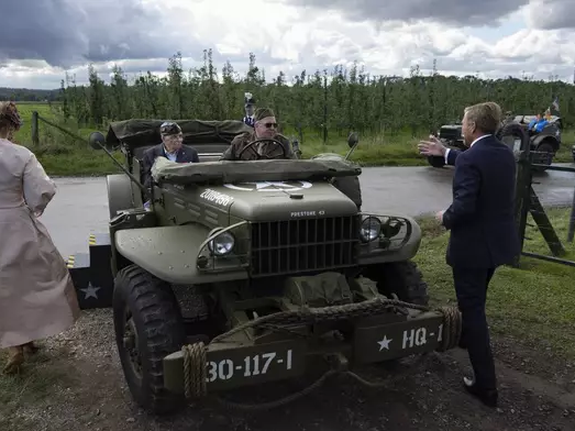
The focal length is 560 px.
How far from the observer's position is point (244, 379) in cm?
316

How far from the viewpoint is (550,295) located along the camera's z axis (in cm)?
605

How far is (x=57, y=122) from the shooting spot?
21.9 metres

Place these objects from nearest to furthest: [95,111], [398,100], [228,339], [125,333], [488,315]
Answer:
[228,339] → [125,333] → [488,315] → [95,111] → [398,100]

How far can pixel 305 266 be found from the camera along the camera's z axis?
3.65 meters

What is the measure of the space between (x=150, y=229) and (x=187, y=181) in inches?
18.3

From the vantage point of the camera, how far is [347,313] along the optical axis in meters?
3.21

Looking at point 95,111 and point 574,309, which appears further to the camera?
point 95,111

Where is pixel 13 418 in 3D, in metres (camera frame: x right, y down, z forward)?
(-1.81, 1.34, 3.68)

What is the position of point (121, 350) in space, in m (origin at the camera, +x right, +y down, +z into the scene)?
(-1.20, 0.98, 4.05)

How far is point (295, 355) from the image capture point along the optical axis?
325cm

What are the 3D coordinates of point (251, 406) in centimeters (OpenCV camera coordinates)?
(-22, 115, 339)

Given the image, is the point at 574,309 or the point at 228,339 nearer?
the point at 228,339

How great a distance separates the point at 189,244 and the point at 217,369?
1017 millimetres

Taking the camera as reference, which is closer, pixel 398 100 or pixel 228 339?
pixel 228 339

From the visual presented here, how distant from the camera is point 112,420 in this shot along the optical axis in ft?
12.1

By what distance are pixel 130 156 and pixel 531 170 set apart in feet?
16.3

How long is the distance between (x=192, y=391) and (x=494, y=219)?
89.2 inches

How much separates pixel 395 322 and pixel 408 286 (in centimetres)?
85

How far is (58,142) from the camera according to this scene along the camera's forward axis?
17664mm

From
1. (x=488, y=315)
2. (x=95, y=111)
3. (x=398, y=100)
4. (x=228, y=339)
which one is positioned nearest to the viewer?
(x=228, y=339)

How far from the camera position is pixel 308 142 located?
2227cm

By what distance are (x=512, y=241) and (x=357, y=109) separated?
2063cm
